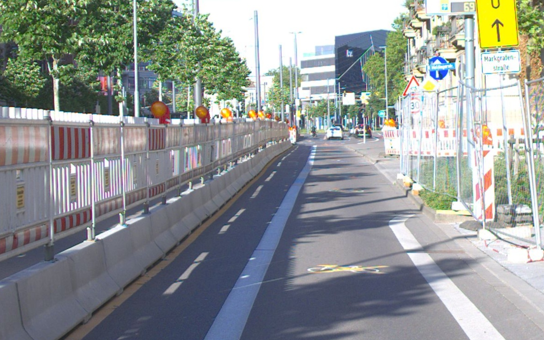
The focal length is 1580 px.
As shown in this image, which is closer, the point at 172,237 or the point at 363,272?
the point at 363,272

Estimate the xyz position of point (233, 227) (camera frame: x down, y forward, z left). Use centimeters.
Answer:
(89, 2474, 60)

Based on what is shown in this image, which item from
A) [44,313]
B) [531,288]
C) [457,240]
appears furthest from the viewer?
[457,240]

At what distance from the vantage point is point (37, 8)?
30.0 meters

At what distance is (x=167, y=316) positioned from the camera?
519 inches

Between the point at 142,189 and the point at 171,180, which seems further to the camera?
the point at 171,180

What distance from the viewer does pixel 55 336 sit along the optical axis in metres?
10.8

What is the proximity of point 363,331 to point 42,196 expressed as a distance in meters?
2.78

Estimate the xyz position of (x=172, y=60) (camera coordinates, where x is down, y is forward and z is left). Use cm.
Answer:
(-343, 5011, 313)

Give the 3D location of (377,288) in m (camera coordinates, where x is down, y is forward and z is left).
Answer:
(1.16, 15.64, -1.04)

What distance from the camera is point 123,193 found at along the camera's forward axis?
15431mm

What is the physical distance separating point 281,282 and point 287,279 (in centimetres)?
40

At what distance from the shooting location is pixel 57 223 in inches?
454

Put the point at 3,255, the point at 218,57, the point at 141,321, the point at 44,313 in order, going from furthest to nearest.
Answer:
1. the point at 218,57
2. the point at 141,321
3. the point at 44,313
4. the point at 3,255

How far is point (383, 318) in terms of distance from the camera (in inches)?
508

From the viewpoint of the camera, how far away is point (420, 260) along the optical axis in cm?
1902

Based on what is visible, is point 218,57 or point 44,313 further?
point 218,57

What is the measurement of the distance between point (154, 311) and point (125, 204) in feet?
6.98

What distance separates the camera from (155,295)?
14.9m

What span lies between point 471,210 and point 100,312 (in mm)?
12944

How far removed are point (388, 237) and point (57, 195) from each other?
1181cm

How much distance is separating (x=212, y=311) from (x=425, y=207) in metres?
17.2

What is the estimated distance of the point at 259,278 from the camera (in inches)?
655
